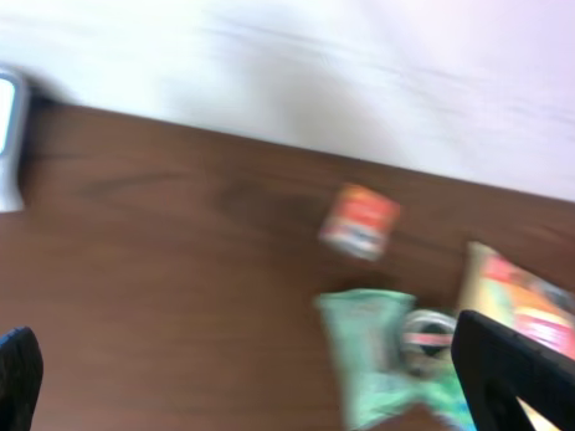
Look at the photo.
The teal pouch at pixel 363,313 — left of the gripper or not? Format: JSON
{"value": false}
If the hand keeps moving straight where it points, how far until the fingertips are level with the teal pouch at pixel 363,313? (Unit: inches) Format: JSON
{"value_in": 9.4}
